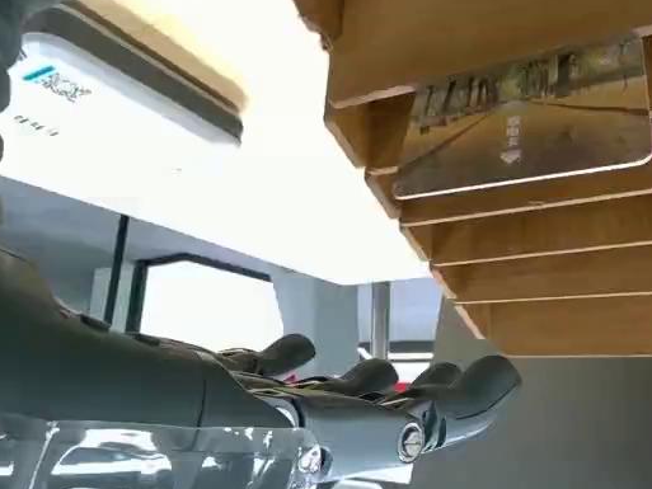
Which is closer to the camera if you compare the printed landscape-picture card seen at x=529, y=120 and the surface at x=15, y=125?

The printed landscape-picture card seen at x=529, y=120 is closer.

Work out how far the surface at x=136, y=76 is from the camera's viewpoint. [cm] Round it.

Roughly 25 centimetres.

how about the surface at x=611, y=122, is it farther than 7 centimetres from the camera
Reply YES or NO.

YES

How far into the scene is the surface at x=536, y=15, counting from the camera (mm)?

About 120 millimetres from the camera.

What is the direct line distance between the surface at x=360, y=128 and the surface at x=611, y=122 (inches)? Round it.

That's roughly 3 inches.

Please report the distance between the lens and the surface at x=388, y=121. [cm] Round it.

It's 17 centimetres away.

